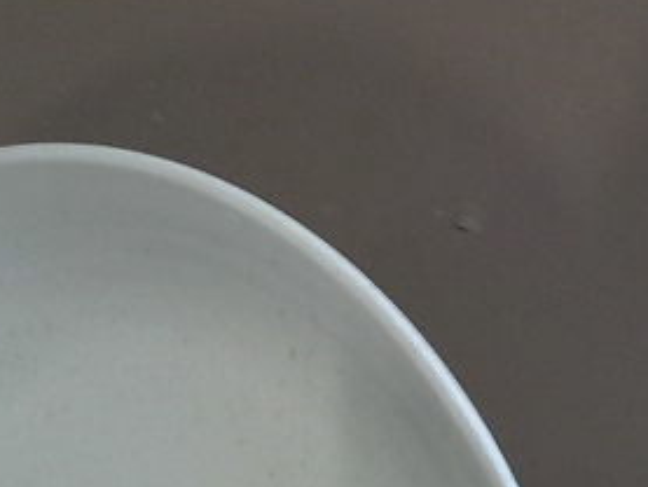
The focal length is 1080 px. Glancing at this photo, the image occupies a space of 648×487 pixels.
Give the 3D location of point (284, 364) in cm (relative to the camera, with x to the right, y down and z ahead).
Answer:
(-0.7, 2.2, 20.4)

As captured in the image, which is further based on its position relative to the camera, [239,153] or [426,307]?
[239,153]

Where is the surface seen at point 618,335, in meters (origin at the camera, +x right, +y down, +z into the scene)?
(0.063, 0.020, 0.226)

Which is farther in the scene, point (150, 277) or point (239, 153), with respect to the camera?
point (239, 153)

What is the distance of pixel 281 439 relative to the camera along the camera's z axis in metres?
0.203

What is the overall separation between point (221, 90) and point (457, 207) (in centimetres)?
6.8

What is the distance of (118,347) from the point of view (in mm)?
214

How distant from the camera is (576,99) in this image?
0.234 metres

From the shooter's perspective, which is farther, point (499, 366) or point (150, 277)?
point (499, 366)

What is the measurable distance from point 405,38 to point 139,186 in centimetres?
7.9

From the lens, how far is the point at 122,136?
11.07 inches

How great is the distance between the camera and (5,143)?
0.295m

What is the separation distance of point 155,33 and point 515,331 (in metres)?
0.119

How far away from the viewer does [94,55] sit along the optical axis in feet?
0.940

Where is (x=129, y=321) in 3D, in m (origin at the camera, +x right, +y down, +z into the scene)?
(-0.036, 0.015, 0.213)

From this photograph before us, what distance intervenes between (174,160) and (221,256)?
0.073 meters

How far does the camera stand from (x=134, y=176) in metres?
0.205

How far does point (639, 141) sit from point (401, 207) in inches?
2.23

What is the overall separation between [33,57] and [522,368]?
0.153m

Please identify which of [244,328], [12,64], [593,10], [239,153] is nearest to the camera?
[244,328]

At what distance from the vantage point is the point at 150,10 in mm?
281

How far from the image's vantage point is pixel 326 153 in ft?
0.845

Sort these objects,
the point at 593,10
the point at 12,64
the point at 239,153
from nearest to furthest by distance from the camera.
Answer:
the point at 593,10, the point at 239,153, the point at 12,64
